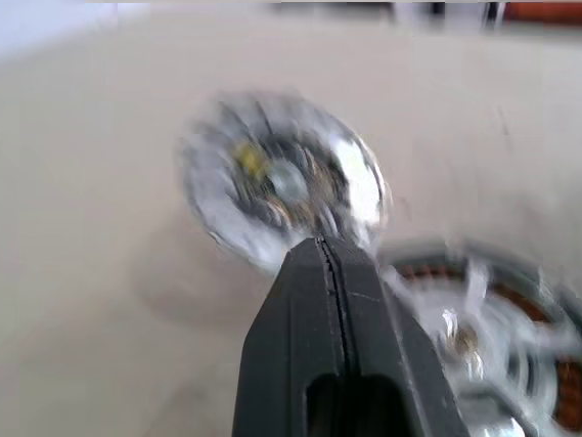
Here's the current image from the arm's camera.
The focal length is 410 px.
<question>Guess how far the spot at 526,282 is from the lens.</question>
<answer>14.1 centimeters</answer>
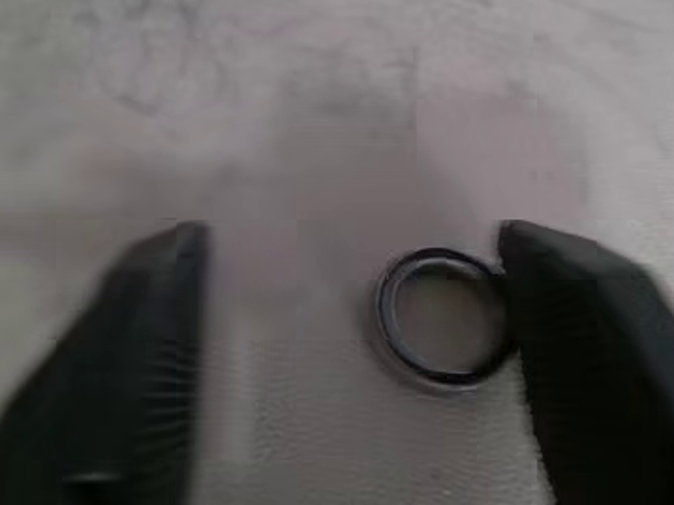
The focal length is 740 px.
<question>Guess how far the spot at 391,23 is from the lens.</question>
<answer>13.3 centimeters</answer>
